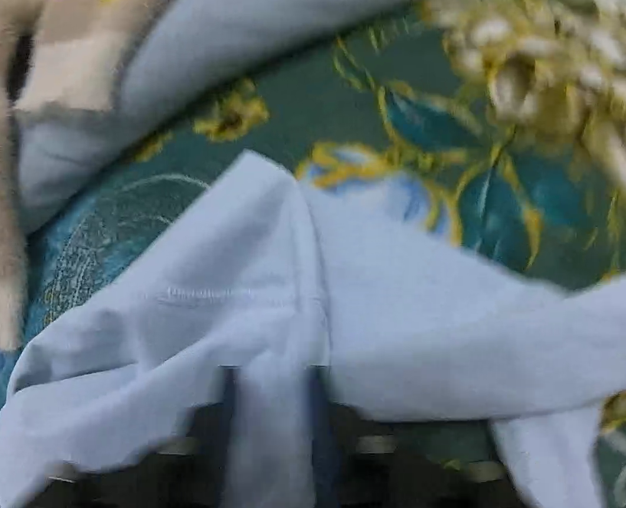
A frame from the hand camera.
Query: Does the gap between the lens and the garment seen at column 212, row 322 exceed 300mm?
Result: No.
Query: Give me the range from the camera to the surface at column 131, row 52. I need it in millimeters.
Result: ~155mm.
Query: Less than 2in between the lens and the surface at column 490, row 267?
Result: No.
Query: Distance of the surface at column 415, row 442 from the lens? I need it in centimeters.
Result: ~12.1cm.
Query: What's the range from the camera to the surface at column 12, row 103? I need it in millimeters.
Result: ~150mm.
